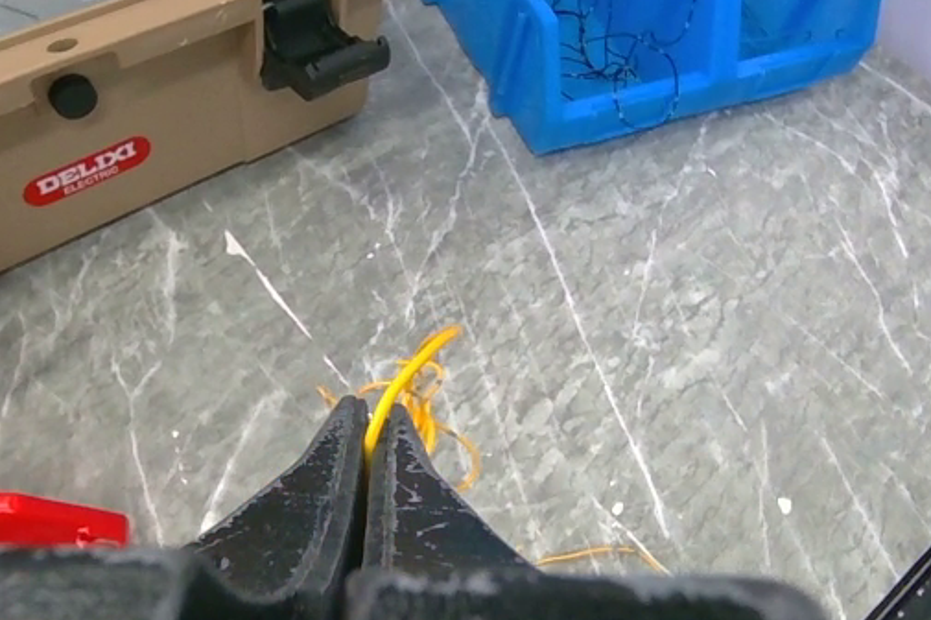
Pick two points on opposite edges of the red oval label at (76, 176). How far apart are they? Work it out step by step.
Physical size ~ 7.8 cm
Edge pixels: (25, 198), (151, 146)
Apparent size = sqrt((151 - 25)**2 + (198 - 146)**2) = 136 px
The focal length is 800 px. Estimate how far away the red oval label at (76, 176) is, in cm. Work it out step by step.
Distance = focal length * physical size / apparent size = 800 * 7.8 / 136 = 45.9 cm
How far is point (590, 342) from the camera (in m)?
0.527
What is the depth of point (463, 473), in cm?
47.2
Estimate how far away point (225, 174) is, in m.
0.562
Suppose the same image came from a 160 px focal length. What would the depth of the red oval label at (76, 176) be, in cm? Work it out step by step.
Distance = focal length * physical size / apparent size = 160 * 7.8 / 136 = 9.2 cm
